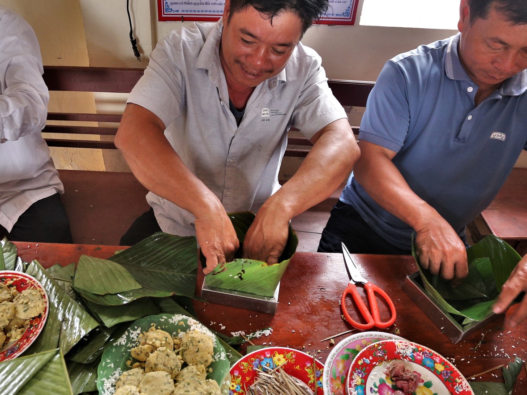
Seen from the camera, of the red handled scissors and the man in blue polo shirt @ (475,131) the further one is the man in blue polo shirt.
Looking at pixel (21,45) and pixel (131,143), the camera sits closer to pixel (131,143).
Pixel (392,99) lies at roughly 44 inches from the camera.
The depth at pixel (128,7) is 56 inches.
The red handled scissors @ (357,299) and the man in blue polo shirt @ (475,131) are 20 inches apart.
distance from pixel (131,143) to pixel (392,99) is roughly 22 inches
